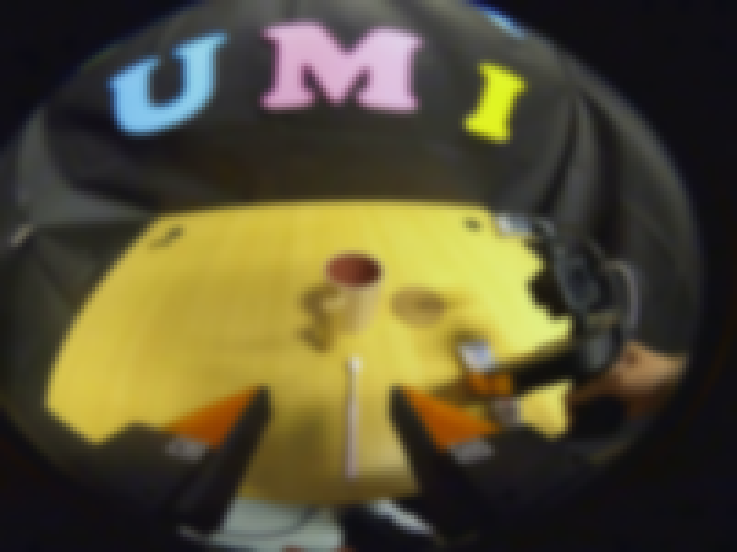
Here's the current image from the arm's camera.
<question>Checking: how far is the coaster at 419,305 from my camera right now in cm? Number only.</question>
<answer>38.9</answer>
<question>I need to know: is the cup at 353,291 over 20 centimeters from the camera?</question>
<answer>Yes.</answer>
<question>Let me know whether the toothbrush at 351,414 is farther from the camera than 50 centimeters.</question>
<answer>No.</answer>
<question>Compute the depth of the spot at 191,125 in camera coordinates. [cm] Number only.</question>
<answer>37.0</answer>
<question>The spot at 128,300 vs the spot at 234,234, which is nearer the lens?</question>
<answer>spot at 128,300</answer>
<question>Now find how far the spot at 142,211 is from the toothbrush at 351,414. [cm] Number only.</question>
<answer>83.2</answer>
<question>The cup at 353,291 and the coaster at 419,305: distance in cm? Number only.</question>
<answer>15.1</answer>
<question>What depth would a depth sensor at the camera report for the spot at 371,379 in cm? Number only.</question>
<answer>28.0</answer>
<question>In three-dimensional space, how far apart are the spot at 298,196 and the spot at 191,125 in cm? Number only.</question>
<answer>38.2</answer>
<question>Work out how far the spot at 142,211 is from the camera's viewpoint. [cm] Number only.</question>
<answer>49.2</answer>
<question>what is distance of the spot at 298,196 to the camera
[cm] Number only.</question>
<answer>62.3</answer>
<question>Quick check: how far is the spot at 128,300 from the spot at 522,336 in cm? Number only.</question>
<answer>73.7</answer>
